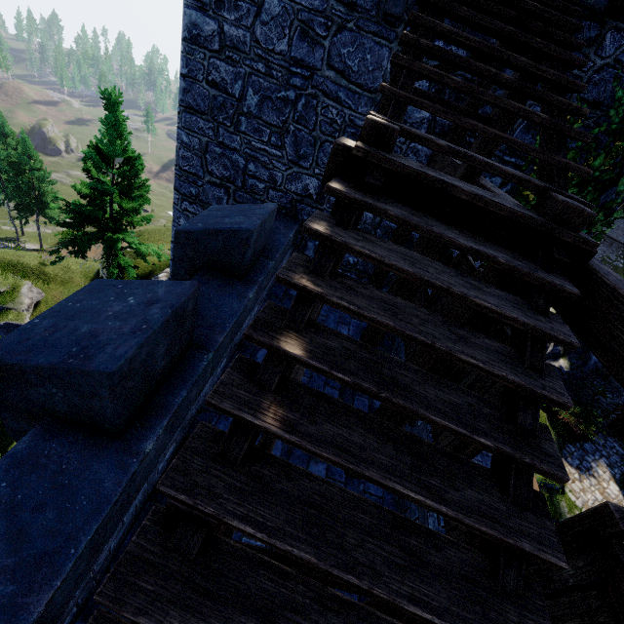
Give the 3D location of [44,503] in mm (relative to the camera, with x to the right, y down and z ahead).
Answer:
(-2009, 1438, 2342)

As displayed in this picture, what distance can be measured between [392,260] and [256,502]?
1467 mm

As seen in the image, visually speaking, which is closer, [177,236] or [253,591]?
[253,591]

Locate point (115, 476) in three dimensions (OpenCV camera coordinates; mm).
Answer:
(-1644, 1375, 2611)

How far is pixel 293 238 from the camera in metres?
7.75

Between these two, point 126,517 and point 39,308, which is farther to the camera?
point 39,308

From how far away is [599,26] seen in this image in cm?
501

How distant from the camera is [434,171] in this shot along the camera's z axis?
2275mm

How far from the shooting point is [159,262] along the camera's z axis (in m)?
18.7

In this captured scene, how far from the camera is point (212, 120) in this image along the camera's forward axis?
7371mm

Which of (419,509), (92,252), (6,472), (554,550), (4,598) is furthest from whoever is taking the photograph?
(92,252)

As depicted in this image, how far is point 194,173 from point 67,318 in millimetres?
6511

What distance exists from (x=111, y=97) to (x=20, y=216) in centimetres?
3297

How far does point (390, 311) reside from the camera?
1.86 metres

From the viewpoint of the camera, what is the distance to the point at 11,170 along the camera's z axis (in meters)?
33.1

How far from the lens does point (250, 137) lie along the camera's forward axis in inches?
289

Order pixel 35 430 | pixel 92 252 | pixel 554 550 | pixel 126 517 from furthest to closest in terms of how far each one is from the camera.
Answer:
pixel 92 252 > pixel 126 517 > pixel 35 430 > pixel 554 550

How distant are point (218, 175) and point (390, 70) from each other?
4.54 m

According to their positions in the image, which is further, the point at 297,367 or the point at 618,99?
the point at 618,99

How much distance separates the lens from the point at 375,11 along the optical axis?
18.4ft

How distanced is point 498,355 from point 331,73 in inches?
265

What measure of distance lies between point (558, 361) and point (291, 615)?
22.0 m

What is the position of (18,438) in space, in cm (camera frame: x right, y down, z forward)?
(-300, 129, 318)
